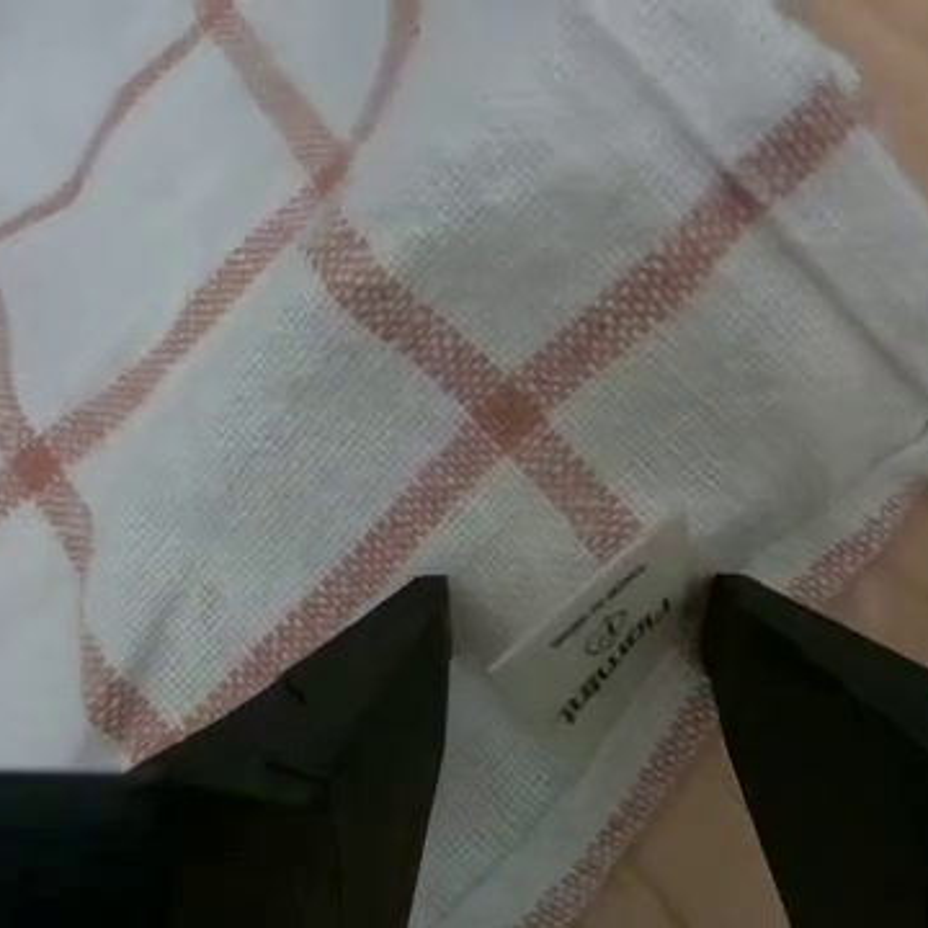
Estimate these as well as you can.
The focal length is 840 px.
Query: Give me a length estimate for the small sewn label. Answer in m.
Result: Approx. 0.029 meters
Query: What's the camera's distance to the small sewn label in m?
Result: Approx. 0.106 meters
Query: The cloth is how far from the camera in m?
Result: Approx. 0.151 meters
